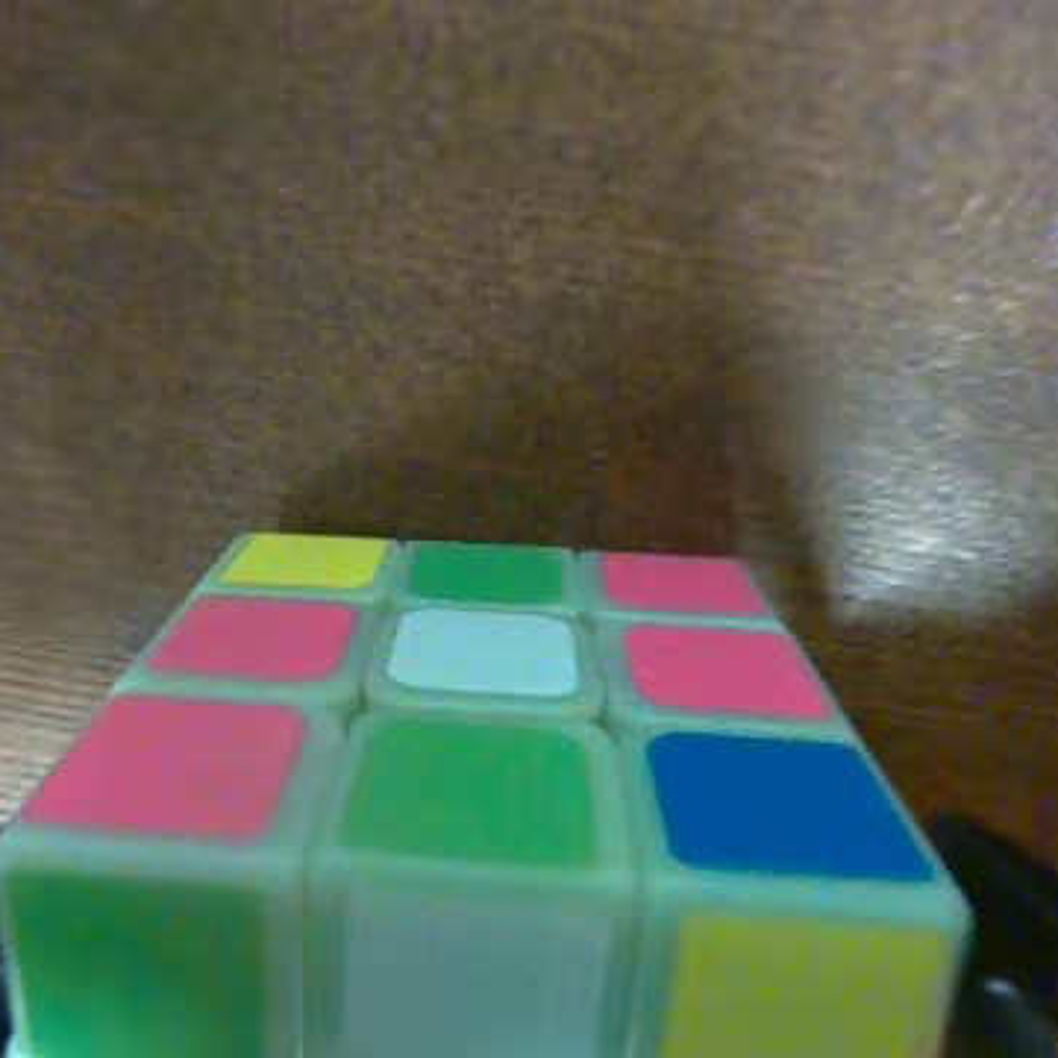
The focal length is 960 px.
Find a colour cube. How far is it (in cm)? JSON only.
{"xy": [574, 862], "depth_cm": 5.6}
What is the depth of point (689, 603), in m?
0.092
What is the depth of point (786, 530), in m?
0.104
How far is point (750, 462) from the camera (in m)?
0.103
